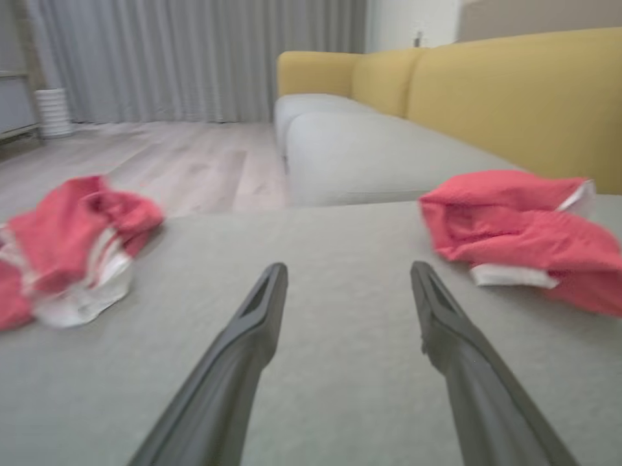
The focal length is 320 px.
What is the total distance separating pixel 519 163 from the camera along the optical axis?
84.1 centimetres

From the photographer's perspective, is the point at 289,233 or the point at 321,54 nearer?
the point at 289,233

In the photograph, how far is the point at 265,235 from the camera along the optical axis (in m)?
0.358

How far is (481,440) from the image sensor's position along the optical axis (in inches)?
2.12

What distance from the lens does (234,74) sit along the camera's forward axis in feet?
11.362

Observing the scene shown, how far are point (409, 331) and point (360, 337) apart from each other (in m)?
0.036

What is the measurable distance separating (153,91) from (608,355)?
4.018 meters

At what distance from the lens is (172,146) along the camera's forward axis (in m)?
2.500

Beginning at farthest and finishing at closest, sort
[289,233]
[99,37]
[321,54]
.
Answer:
[99,37], [321,54], [289,233]

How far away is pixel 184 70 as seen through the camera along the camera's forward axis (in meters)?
3.394

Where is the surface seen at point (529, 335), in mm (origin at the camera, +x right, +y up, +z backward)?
(158, -74, -208)

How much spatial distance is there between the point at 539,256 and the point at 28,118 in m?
3.138

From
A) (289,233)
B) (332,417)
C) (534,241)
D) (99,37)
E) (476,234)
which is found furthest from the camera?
(99,37)

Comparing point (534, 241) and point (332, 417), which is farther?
point (534, 241)

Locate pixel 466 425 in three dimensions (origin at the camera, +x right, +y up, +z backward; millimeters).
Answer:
(32, -40, -61)

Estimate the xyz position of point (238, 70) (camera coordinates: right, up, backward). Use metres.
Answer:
(-0.748, 1.686, -3.449)

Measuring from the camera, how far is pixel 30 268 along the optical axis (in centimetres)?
25.6

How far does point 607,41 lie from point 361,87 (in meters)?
1.964

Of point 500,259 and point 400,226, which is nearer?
point 500,259

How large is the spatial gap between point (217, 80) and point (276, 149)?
155.9 centimetres

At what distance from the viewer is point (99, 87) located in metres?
3.362

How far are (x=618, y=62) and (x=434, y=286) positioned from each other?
0.861 metres

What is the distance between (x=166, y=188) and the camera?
5.427ft
